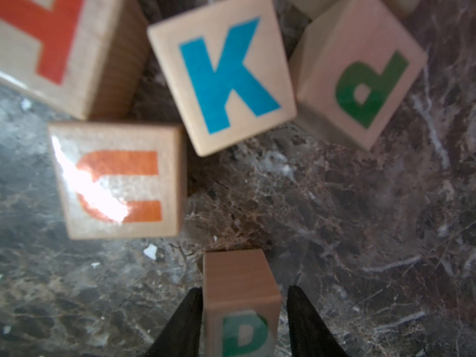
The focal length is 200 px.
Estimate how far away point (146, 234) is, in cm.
5.8
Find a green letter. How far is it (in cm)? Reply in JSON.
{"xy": [358, 75], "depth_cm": 5.5}
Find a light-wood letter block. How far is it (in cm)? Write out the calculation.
Location: (217, 46)
Endpoints: (172, 93), (283, 49)
Span in the image = sqrt((283 - 172)**2 + (93 - 49)**2) = 119 px
Physical span ~ 2.9 cm
Depth = focal length * physical span / span in the image = 200 * 2.9 / 119 = 4.9 cm
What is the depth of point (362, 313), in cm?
13.5
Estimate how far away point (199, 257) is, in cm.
9.8
